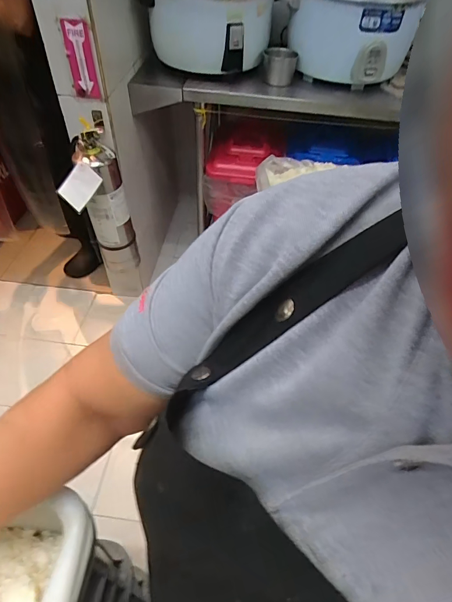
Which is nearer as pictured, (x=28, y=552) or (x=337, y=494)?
(x=337, y=494)

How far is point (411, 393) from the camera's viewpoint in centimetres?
16.3

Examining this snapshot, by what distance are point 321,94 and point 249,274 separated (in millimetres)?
1355

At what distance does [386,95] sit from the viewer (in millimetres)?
1384

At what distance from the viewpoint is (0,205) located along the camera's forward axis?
1.40 metres

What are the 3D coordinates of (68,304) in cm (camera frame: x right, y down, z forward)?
(-69.4, 1.4, 165.9)

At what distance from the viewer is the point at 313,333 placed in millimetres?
195

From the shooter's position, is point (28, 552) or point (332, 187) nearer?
point (332, 187)

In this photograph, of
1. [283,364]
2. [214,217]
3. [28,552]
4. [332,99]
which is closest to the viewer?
[283,364]

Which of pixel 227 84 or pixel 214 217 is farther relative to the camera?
pixel 214 217

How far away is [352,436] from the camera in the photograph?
0.584 ft

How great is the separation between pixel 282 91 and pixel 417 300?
143.1 cm

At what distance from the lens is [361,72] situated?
4.138 feet

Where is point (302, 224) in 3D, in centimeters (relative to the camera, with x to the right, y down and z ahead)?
(4.2, -4.3, 21.0)

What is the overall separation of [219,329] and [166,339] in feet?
0.18

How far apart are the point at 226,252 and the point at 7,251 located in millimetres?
1770

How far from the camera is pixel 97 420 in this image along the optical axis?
1.140ft

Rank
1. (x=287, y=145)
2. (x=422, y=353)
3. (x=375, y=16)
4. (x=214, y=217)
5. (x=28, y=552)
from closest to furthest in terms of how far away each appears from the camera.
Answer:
(x=422, y=353), (x=28, y=552), (x=375, y=16), (x=287, y=145), (x=214, y=217)

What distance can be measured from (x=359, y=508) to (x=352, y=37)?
157.6 centimetres

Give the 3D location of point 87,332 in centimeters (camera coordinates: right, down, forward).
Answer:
(-57.4, 13.1, 155.6)

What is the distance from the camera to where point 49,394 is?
0.34 meters

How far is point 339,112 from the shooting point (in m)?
1.34

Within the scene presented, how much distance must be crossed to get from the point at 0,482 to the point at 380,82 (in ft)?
5.12
